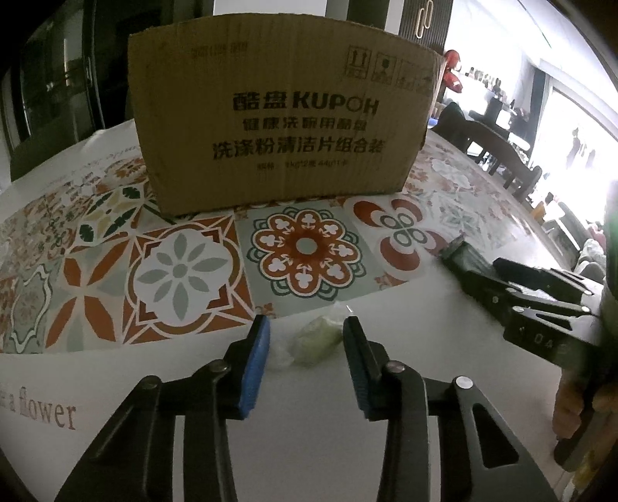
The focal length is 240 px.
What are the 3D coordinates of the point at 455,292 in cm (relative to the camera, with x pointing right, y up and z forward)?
(11.3, -2.2, 15.4)

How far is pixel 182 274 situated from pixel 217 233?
0.043 meters

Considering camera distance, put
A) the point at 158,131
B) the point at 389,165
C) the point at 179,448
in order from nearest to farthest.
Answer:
the point at 179,448 < the point at 158,131 < the point at 389,165

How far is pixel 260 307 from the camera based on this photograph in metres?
0.134

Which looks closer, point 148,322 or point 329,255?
point 148,322

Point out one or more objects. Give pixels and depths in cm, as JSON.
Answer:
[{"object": "cardboard box", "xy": [286, 128], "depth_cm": 14.1}, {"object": "pale sweet", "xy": [317, 340], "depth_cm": 11.9}]

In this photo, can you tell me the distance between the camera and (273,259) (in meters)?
0.157

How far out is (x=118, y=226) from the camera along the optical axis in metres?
0.164

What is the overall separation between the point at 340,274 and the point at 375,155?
0.106 m

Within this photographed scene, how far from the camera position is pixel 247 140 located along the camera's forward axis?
0.459ft

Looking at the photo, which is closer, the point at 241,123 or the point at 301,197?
the point at 241,123

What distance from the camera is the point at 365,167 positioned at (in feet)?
0.612

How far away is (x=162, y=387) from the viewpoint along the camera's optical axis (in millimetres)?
64

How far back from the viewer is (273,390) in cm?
10.5

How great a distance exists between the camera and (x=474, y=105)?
209.9 cm

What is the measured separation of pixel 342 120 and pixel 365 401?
166 mm

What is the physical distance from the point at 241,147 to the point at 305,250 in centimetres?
8.4

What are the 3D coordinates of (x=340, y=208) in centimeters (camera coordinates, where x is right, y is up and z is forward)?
(3.0, 4.7, 20.0)
